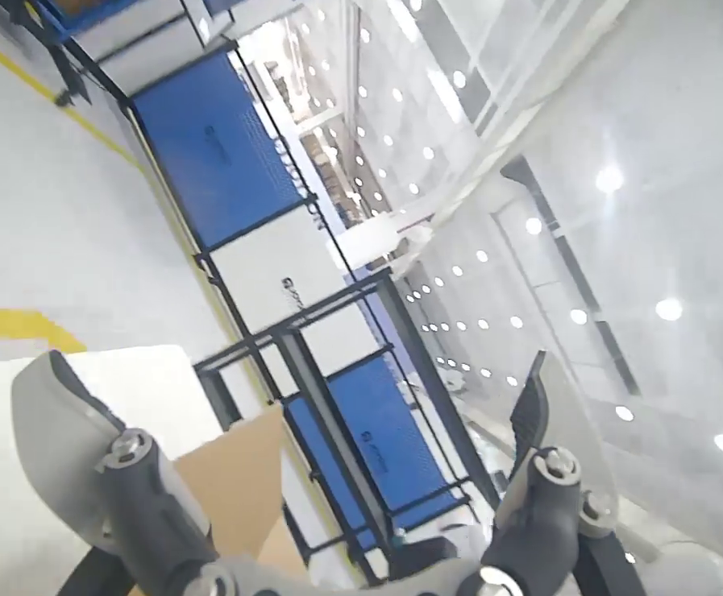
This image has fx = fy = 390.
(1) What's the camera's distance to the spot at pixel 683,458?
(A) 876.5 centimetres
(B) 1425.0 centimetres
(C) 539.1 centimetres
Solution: C
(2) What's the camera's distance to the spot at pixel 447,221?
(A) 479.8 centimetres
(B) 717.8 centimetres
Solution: B
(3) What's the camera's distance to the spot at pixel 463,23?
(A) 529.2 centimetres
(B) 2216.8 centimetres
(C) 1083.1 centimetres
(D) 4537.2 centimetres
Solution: A
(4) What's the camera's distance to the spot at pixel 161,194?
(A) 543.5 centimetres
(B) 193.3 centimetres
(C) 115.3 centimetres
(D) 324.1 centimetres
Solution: D
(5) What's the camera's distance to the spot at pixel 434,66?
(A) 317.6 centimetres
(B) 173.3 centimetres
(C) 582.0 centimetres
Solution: C
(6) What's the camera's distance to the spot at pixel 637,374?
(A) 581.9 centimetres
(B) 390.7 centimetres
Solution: A
